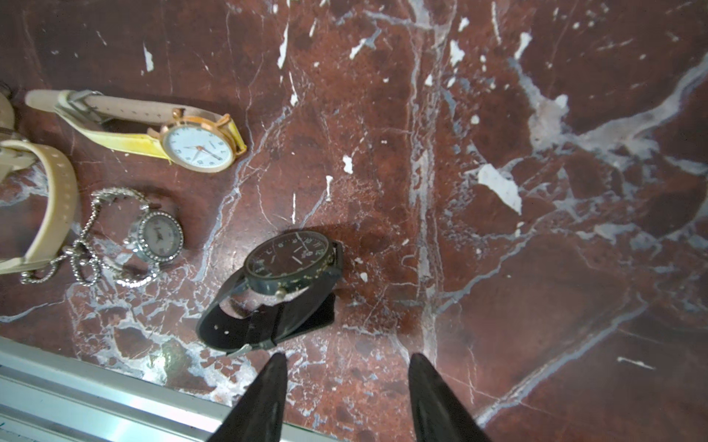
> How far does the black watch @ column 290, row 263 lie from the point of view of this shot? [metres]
roughly 0.11 metres
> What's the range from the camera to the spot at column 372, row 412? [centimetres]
roughly 14 centimetres
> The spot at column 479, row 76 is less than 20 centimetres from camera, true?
yes
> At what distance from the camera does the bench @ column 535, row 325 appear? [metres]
roughly 0.13 metres
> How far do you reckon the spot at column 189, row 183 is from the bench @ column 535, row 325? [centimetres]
roughly 20 centimetres
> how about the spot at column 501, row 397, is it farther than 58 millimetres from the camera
yes
